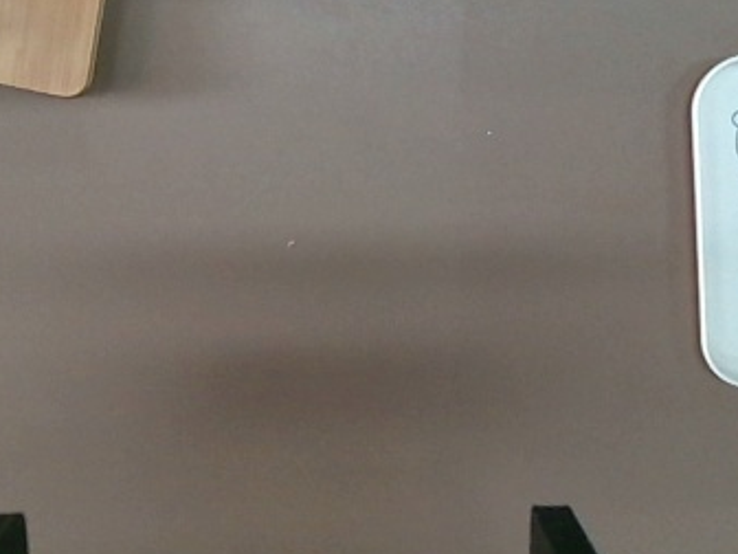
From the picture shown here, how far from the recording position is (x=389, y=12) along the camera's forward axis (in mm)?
524

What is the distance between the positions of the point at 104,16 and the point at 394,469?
354 mm

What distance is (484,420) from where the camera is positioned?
588 mm

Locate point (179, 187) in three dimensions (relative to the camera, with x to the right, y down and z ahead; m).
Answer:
(-0.123, -0.058, 0.545)

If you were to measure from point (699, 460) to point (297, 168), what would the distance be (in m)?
0.339

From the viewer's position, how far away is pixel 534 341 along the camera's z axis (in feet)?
1.892

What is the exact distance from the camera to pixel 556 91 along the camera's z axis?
54.0 cm

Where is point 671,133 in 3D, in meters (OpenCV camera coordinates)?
(0.194, -0.093, 0.548)

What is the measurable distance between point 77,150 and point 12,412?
185 millimetres

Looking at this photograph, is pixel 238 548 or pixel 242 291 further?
pixel 238 548

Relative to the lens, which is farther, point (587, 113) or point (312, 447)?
point (312, 447)

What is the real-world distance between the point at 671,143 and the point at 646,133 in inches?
0.69

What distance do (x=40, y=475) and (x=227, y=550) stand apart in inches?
5.44

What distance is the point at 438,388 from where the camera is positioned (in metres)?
0.581

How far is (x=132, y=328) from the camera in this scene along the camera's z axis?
0.565 m

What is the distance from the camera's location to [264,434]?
0.585 m

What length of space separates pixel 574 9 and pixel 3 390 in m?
0.450

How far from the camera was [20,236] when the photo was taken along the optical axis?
0.548 m

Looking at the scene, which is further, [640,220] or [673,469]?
[673,469]

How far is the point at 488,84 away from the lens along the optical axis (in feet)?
1.762

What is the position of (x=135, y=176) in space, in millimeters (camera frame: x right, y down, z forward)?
(-151, -65, 542)
